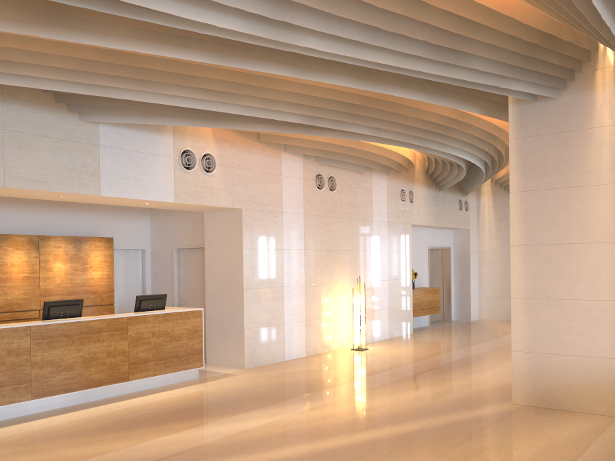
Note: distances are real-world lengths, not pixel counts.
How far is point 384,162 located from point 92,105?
22.0 ft

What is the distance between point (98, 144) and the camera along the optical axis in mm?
7845

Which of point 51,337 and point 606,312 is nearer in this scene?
point 606,312

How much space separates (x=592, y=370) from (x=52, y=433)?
227 inches

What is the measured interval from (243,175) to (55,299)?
141 inches

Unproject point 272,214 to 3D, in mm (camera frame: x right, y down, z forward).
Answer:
(-593, -266, 10457)

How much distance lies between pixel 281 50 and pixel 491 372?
5908mm

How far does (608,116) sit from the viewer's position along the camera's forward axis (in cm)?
657

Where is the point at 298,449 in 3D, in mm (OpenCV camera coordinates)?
(-85, 1998, 5428)

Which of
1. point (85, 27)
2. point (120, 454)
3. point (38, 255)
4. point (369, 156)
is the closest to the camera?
point (85, 27)

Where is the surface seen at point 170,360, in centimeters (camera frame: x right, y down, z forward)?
(-195, 185, 854)

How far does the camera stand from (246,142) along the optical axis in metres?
10.0

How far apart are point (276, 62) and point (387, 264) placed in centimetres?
824

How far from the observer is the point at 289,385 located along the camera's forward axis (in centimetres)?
833

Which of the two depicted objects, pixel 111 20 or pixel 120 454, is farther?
pixel 120 454

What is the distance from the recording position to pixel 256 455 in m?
5.29

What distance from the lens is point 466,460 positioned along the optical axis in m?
5.04

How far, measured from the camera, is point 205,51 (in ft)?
18.0

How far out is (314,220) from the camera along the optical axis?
1140 centimetres

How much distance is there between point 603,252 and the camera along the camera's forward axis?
21.4ft

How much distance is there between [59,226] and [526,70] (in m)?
7.56

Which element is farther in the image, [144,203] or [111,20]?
[144,203]

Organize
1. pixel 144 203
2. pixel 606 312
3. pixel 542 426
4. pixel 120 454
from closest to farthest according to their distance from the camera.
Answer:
pixel 120 454 → pixel 542 426 → pixel 606 312 → pixel 144 203
